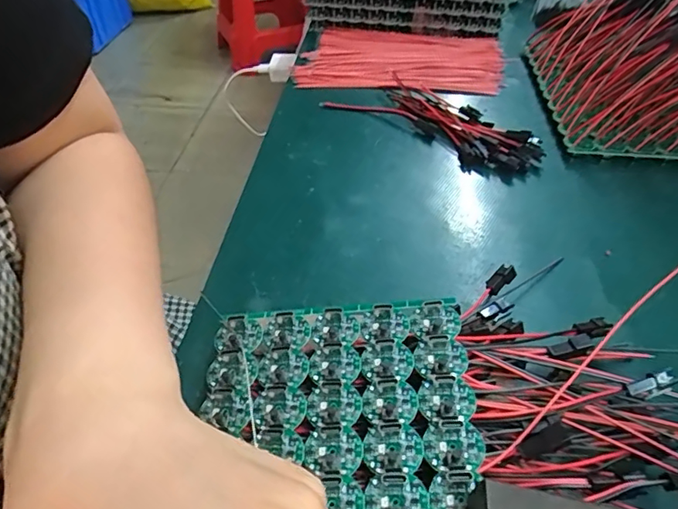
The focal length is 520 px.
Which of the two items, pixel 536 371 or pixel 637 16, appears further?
pixel 637 16

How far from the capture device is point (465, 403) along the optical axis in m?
0.201

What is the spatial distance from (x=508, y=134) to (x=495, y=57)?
14.3 cm

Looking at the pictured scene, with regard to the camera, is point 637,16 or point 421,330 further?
point 637,16

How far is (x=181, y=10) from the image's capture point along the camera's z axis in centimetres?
226.9

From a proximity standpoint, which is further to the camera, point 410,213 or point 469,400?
point 410,213

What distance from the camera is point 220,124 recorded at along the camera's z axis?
67.34 inches

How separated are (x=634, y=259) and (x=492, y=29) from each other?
1.042ft

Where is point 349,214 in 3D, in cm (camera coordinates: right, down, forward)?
(0.6, -2.6, 33.5)

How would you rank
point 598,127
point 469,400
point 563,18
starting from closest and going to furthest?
1. point 469,400
2. point 598,127
3. point 563,18

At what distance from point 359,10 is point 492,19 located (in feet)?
0.437

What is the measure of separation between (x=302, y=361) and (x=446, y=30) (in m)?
0.425

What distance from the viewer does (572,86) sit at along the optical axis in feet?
1.381

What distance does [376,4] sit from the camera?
51.9 centimetres

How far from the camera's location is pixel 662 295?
285mm

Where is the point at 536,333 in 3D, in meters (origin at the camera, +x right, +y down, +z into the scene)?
(0.094, 0.037, 0.247)

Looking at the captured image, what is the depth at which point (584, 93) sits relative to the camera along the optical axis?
0.400m

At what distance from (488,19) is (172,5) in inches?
84.02

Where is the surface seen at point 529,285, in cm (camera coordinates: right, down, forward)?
(10.5, 1.7, 28.7)

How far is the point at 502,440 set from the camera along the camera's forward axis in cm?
20.3

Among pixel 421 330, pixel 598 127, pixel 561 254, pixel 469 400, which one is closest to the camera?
pixel 469 400

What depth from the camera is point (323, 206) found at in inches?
13.34

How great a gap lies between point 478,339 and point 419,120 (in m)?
0.224
